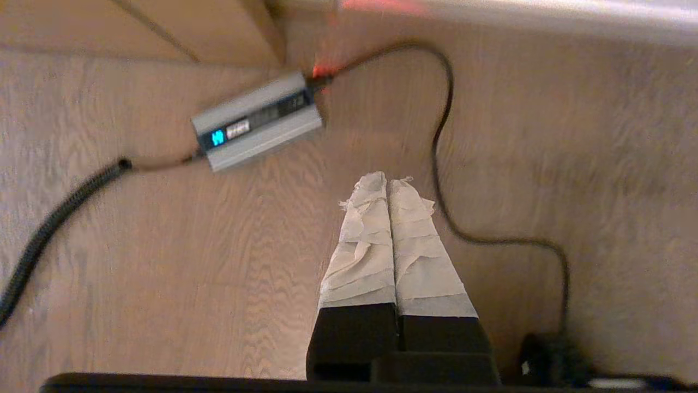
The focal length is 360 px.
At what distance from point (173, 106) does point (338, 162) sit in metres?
0.323

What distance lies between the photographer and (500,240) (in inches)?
26.09

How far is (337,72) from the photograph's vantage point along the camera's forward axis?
64.9 cm

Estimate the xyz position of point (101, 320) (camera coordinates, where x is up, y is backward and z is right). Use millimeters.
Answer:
(-232, -683, -478)

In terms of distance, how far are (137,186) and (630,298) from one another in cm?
95.8

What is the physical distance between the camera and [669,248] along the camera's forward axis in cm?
65.9

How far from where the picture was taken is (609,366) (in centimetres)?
67.0

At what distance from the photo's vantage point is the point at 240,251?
669 mm

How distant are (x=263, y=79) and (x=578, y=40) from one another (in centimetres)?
58.3

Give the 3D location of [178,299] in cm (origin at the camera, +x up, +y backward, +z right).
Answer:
(-19.1, -67.8, -32.6)

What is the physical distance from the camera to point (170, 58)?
62.5 centimetres

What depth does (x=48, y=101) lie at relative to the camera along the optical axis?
2.158ft

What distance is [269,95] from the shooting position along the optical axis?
1.985 feet

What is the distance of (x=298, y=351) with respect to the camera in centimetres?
67.8

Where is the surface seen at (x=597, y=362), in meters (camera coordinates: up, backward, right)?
(-0.310, -0.671, 0.479)

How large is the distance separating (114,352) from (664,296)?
3.484 feet

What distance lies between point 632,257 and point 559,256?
0.139m

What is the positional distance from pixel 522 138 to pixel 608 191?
19.2 cm
